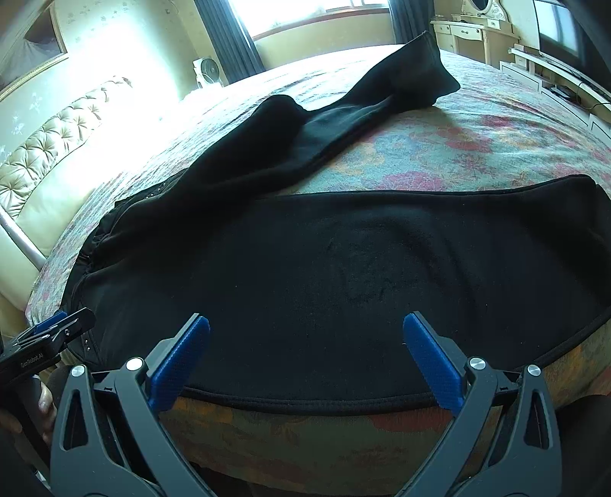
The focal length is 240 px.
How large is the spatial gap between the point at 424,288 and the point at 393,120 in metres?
0.271

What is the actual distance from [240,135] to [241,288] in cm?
19.0

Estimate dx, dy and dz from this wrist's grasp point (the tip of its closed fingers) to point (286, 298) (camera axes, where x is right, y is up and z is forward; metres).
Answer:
(-0.016, -0.002, 0.038)

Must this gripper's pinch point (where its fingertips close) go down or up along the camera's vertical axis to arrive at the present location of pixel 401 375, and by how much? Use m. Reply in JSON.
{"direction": "down", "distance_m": 0.038}

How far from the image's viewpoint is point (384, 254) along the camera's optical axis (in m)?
0.168

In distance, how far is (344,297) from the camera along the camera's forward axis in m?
0.156

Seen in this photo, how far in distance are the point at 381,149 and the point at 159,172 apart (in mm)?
507

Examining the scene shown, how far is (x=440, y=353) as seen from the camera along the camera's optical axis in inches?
2.80

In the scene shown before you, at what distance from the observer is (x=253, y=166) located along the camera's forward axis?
0.276 metres

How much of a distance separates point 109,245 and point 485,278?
0.478 metres

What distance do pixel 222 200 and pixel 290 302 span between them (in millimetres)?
151

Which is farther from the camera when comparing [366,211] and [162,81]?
[162,81]

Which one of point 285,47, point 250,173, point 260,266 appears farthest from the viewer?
point 285,47

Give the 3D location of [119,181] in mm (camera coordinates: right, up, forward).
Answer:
(-693, 234, 641)

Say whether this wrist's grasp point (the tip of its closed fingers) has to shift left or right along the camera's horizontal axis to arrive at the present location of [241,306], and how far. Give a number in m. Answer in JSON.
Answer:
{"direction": "left", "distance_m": 0.051}

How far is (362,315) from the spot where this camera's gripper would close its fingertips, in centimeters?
3.9

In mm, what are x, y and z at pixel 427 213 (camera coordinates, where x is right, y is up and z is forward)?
(102, 26, 178)

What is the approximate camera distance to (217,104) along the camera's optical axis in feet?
2.747

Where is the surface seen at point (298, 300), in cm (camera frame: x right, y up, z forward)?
(-0.6, -3.9, 16.4)

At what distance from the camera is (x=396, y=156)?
24.1 centimetres

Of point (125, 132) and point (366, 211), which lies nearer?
point (366, 211)

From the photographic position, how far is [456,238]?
0.156 metres

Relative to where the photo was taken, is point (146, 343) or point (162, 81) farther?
point (162, 81)

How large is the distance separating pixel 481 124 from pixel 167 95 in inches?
82.85

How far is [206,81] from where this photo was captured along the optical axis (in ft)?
6.607

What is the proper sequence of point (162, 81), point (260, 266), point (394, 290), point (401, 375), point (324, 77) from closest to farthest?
point (401, 375), point (394, 290), point (260, 266), point (324, 77), point (162, 81)

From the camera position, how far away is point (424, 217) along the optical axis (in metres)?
0.177
